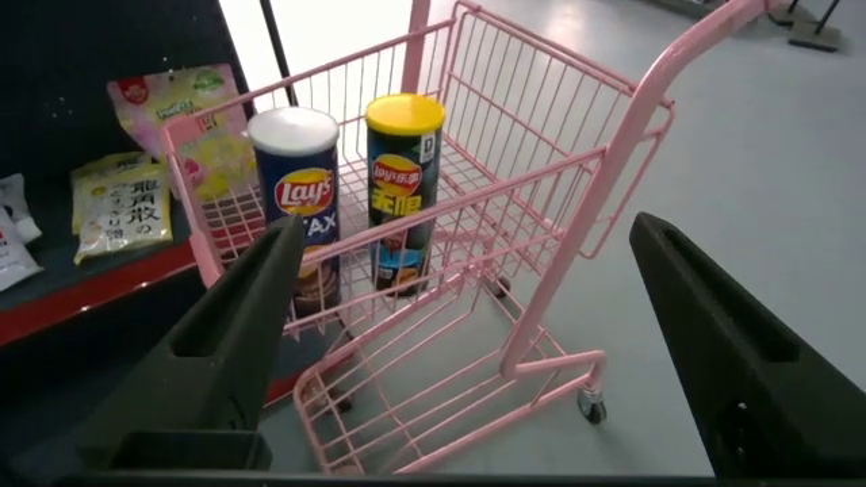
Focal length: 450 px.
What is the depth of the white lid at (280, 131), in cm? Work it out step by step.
Physical span ≈ 6.3 cm
Opposite edges: (248, 131), (338, 131)
Span in pixels = 338 - 248 = 90 px
Distance from the camera = focal length * physical span / span in pixels = 450 * 6.3 / 90 = 31.5 cm
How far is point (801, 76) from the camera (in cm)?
216.5
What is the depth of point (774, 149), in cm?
177.7
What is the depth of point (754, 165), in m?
1.71
